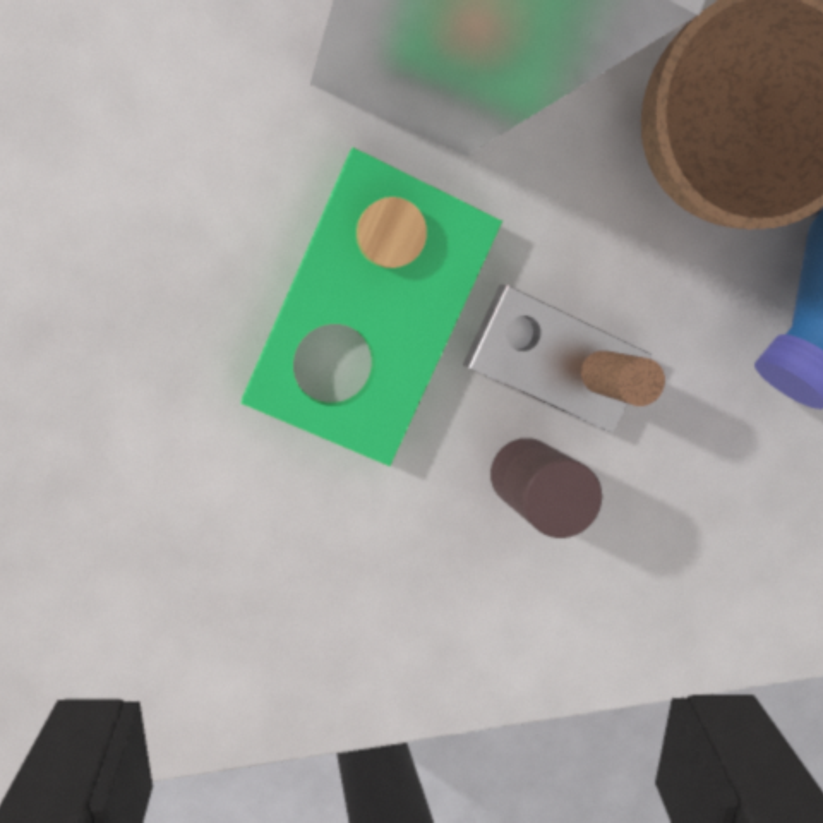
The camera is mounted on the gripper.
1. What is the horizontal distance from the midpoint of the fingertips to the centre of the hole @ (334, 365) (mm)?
29
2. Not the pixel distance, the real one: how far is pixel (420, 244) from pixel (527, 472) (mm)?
93
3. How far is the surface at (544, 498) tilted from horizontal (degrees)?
0
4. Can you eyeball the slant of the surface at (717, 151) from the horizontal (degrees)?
0
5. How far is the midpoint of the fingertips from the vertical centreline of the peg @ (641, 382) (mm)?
122
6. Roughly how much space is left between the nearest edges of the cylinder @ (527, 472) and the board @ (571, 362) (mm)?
15
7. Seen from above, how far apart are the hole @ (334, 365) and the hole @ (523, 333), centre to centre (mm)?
76
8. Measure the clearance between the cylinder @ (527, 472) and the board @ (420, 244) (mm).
41
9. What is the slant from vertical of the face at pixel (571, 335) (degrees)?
90
